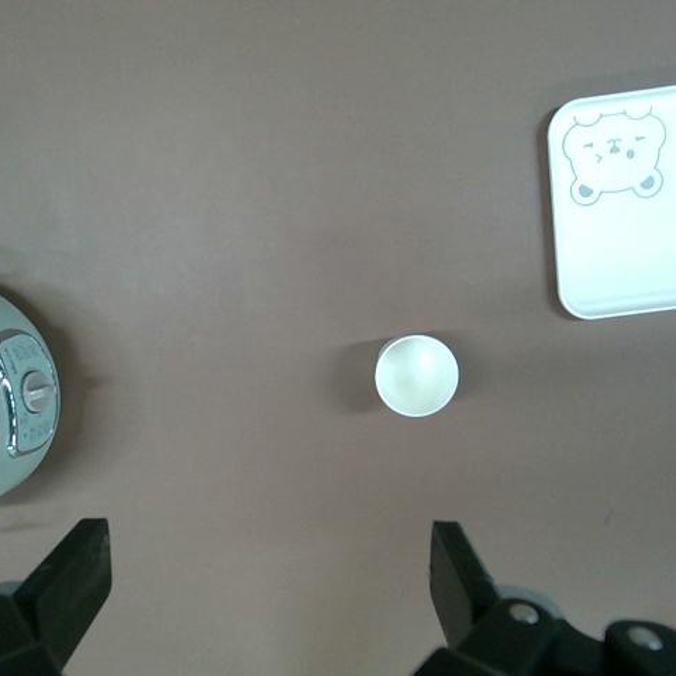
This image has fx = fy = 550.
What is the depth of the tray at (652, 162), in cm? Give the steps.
Real size ≈ 22.2 cm
Opposite edges: (647, 90), (663, 309)
Size in the image = √((663 - 647)² + (309 - 90)²) = 220 px
Distance from the camera = focal length × real size / size in the image = 550 × 22.2 / 220 = 55.5 cm
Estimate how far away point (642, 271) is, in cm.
56.5
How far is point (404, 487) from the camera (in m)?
0.610
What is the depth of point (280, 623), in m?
0.638
